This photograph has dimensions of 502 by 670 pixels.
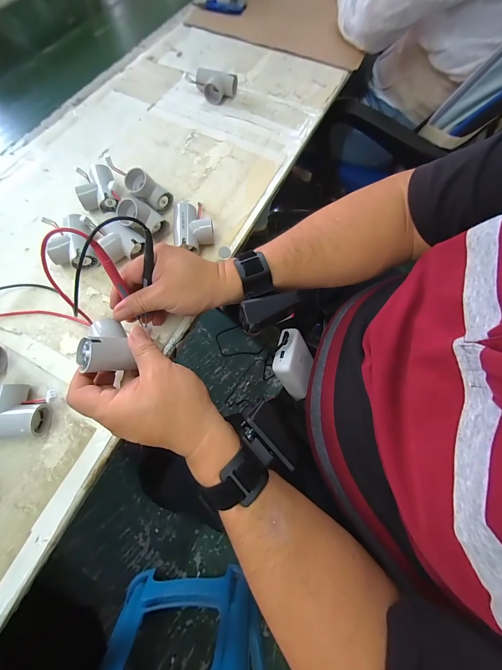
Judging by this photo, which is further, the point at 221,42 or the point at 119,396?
the point at 221,42

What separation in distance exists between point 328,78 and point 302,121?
148 mm

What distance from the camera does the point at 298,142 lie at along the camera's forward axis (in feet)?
1.482

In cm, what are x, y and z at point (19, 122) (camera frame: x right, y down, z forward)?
(-64.8, -60.2, 67.2)

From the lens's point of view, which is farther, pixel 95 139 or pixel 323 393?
pixel 95 139

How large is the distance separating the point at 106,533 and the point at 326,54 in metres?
1.504

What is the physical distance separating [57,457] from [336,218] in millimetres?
399

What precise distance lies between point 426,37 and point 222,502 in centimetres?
91.4

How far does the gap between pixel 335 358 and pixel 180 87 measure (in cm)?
59.5

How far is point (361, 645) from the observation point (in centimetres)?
21.7

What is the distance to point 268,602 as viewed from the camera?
23.8 cm

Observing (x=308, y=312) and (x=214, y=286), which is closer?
(x=214, y=286)

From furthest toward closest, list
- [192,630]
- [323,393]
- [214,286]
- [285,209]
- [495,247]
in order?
[285,209] → [192,630] → [323,393] → [214,286] → [495,247]

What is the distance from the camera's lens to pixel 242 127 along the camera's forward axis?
0.455 metres

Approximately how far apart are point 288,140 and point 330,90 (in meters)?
0.181

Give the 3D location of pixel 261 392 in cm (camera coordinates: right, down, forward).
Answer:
(3.3, 19.5, 106.9)

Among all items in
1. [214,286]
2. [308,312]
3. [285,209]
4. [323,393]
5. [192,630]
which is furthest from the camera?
[285,209]

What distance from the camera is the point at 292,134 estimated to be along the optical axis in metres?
0.452

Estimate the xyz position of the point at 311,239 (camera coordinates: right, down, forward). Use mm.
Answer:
(65, -111, 296)

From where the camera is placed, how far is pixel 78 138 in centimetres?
42.8

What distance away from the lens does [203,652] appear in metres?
0.882

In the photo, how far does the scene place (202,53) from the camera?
0.519m

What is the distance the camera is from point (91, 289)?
0.357m
